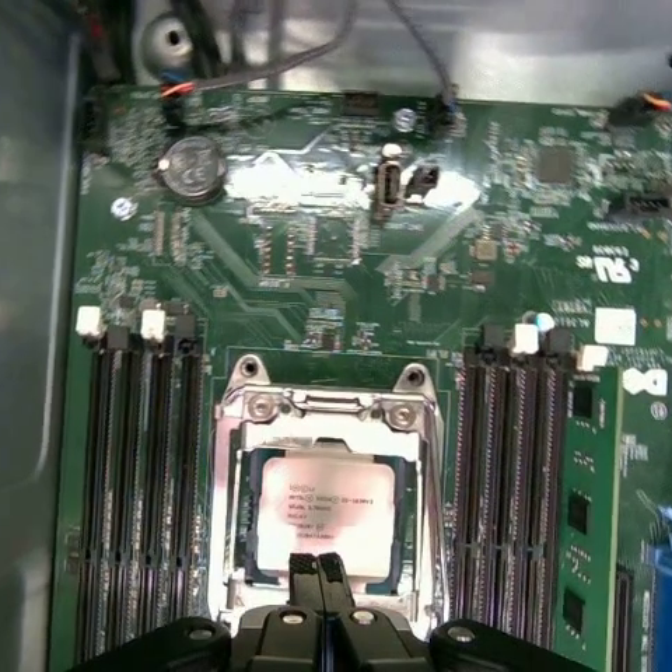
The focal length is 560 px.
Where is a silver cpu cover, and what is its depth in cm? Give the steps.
Location: (329, 496)
Edges: (215, 488), (440, 499)
Size in the image = sqrt((440 - 215)**2 + (499 - 488)**2) = 225 px
Actual size ~ 7.5 cm
Distance from the camera = focal length * actual size / size in the image = 560 * 7.5 / 225 = 18.7 cm
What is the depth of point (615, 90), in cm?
20.1
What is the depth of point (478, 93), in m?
0.202
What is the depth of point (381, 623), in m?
0.108
